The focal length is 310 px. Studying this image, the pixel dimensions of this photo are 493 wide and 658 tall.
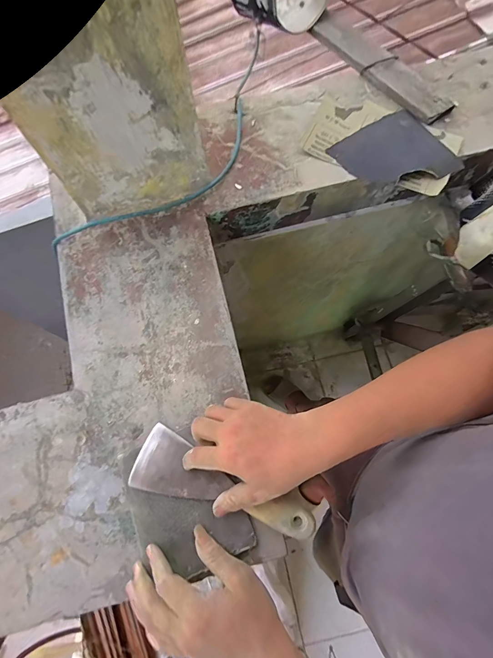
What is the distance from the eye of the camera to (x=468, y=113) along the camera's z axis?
503 mm

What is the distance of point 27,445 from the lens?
366 millimetres

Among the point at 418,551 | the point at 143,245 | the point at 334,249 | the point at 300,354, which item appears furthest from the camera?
the point at 300,354

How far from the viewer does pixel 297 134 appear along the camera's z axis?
0.50 meters

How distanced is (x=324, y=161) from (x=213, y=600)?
55.7 cm

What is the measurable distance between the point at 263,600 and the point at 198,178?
0.50m

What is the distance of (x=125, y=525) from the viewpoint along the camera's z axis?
0.33 metres

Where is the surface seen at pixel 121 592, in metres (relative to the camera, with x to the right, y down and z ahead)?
(-0.128, 0.269, 0.317)

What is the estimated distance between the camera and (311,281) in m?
0.86

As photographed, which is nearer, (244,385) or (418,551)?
(418,551)

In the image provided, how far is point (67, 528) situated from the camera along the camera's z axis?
336 mm

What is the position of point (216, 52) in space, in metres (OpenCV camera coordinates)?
(-0.210, -1.951, 2.188)

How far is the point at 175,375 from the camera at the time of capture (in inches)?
15.19

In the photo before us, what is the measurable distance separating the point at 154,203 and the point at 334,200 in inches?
11.29

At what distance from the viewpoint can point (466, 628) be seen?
0.19m

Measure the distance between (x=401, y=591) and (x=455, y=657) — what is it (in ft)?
0.17

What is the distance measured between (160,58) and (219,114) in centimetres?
24.9

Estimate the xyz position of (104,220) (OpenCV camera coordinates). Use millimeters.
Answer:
(-211, -161, 462)

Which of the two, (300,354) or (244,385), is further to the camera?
(300,354)

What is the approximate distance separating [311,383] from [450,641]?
3.436ft

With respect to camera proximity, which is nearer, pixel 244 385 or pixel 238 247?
pixel 244 385

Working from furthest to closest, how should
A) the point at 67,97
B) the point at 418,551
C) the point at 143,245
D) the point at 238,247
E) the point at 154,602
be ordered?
the point at 238,247
the point at 143,245
the point at 67,97
the point at 154,602
the point at 418,551

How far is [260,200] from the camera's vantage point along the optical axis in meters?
0.46
